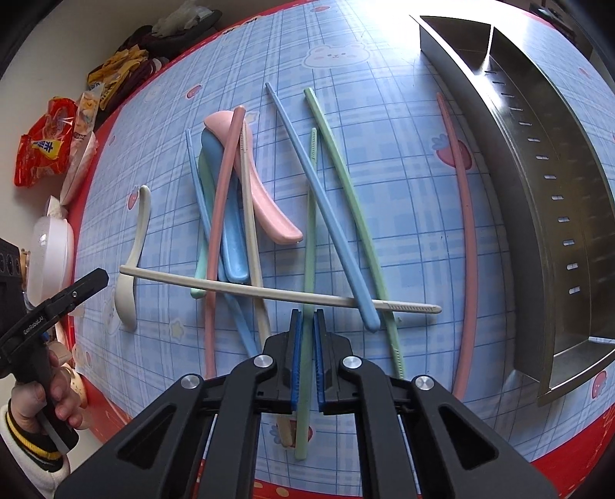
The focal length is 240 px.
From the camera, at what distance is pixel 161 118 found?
0.804 ft

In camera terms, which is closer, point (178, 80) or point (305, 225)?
point (305, 225)

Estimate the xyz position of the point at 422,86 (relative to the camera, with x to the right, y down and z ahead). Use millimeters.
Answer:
(90, -132, 133)

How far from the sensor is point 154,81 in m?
0.316

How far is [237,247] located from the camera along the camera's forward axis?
0.467 ft

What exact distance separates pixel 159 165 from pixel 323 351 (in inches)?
10.04

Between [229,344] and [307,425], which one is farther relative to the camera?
[229,344]

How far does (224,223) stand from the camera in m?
0.145

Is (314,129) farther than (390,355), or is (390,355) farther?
(314,129)

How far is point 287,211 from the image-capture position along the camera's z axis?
149mm

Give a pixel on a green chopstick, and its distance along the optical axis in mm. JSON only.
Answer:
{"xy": [308, 246], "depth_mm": 138}

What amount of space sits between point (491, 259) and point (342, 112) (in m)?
0.140

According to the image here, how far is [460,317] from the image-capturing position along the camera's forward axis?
105mm

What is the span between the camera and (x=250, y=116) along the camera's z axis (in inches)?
7.06

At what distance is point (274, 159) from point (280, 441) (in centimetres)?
19.9

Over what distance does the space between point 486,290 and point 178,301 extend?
0.701 feet

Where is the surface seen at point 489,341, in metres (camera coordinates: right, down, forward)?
(0.102, 0.048, 0.095)

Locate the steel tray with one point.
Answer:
(538, 215)

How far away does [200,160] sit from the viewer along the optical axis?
0.162 metres
